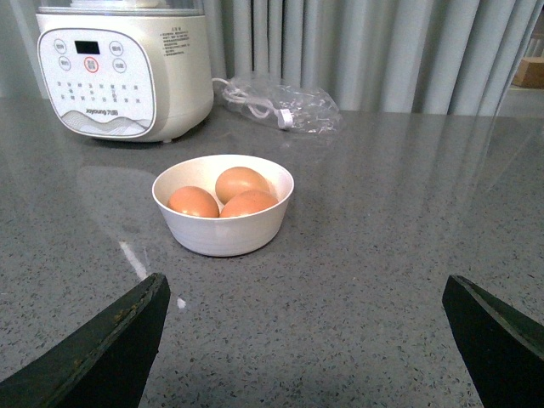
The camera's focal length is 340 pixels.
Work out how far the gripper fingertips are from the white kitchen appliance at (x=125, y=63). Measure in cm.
40.6
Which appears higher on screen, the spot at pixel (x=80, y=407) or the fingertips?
the fingertips
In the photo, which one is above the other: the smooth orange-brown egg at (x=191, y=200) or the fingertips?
the smooth orange-brown egg at (x=191, y=200)
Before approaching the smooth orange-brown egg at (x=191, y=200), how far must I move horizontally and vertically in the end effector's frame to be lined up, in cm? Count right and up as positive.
[-7.3, -6.0]
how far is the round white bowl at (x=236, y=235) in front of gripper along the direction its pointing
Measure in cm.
13.3
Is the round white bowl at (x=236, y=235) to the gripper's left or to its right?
left
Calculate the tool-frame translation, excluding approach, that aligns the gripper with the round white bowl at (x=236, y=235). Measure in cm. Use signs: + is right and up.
[-3.5, -7.5]
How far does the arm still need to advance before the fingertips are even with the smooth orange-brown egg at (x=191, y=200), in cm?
16.1
